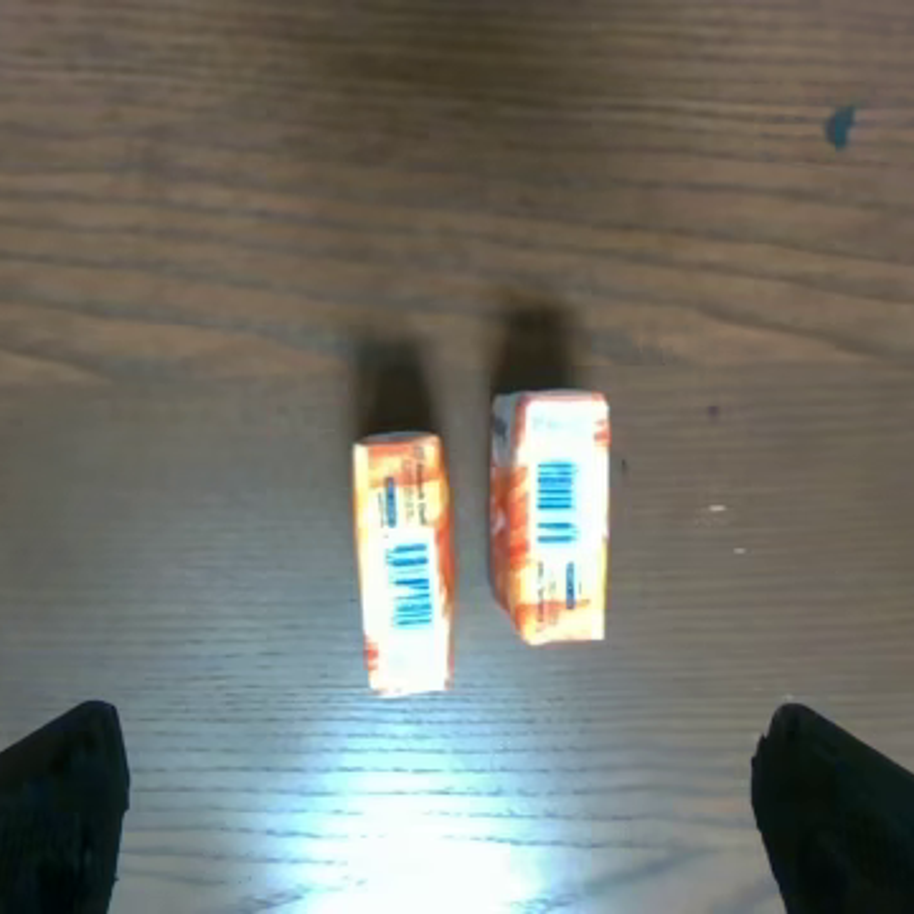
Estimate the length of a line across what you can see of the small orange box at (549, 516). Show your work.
True size: about 7.3 cm
Endpoints: (549, 392), (549, 641)
Size in the image = 641 - 392 = 249 px
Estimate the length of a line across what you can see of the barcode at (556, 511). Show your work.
True size: about 2.4 cm
Endpoints: (556, 463), (556, 544)
Size in the image = 544 - 463 = 81 px
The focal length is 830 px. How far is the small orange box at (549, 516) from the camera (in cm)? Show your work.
Distance = focal length * true size / size in the image = 830 * 7.3 / 249 = 24.3 cm
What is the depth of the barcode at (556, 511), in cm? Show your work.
Distance = focal length * true size / size in the image = 830 * 2.4 / 81 = 24.6 cm
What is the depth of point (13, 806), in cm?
7.2
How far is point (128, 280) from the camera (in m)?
0.277
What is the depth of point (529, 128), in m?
0.285
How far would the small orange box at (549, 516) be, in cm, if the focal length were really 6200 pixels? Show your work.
Distance = focal length * true size / size in the image = 6200 * 7.3 / 249 = 181.8 cm
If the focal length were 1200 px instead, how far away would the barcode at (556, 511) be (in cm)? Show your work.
Distance = focal length * true size / size in the image = 1200 * 2.4 / 81 = 35.6 cm
